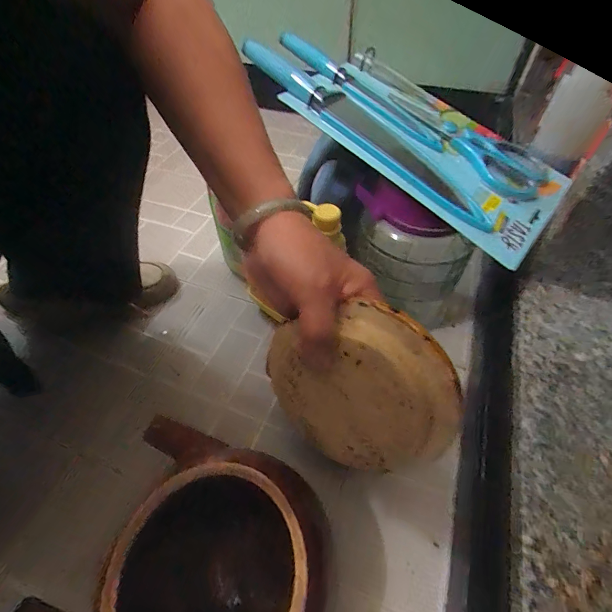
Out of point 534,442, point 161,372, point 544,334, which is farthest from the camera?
point 161,372

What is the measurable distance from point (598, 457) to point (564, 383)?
6.6cm

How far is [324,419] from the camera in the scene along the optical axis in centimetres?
23.9

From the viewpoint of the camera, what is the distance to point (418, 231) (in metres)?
0.380

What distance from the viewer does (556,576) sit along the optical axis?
0.223m

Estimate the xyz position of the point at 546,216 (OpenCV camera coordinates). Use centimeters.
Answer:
(25.9, -9.6, 35.1)

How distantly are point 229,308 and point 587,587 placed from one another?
0.500 m

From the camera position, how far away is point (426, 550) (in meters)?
0.348

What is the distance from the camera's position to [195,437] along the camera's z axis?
0.329 m

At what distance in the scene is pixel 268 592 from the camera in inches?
12.67

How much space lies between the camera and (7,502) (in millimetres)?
361

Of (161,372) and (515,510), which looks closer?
(515,510)

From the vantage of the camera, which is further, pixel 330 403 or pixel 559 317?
pixel 559 317

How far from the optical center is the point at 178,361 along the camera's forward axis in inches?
19.37

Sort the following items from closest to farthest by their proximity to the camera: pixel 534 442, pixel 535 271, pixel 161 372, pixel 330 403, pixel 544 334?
pixel 330 403
pixel 534 442
pixel 544 334
pixel 535 271
pixel 161 372

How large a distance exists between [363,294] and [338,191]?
0.336 metres

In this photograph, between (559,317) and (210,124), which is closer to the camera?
(210,124)

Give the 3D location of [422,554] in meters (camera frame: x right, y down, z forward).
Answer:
(0.124, 0.264, 0.346)

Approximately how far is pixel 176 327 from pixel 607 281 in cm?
57.3

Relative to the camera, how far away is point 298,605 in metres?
0.222

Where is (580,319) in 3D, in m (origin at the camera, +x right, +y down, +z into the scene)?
(0.297, 0.015, 0.352)

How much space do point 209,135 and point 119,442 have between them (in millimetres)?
398

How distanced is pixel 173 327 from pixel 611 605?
1.808 ft
